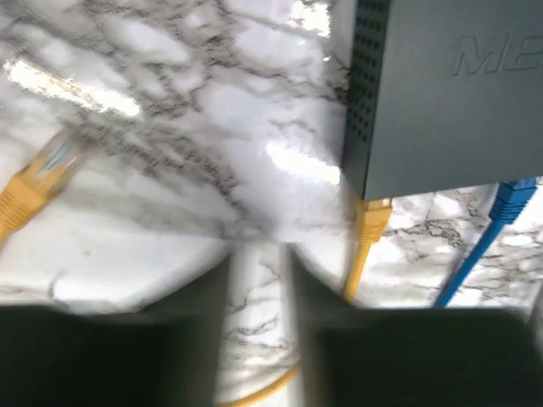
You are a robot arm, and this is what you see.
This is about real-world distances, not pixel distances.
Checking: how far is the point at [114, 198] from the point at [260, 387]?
Close to 18.3cm.
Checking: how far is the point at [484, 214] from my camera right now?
Depth: 17.9cm.
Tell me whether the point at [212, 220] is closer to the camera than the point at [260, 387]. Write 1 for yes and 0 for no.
1
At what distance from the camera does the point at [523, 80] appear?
It's roughly 11.0cm from the lens.
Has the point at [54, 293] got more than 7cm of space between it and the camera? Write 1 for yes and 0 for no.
1
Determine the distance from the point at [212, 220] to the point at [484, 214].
Roughly 14.5cm in a straight line.
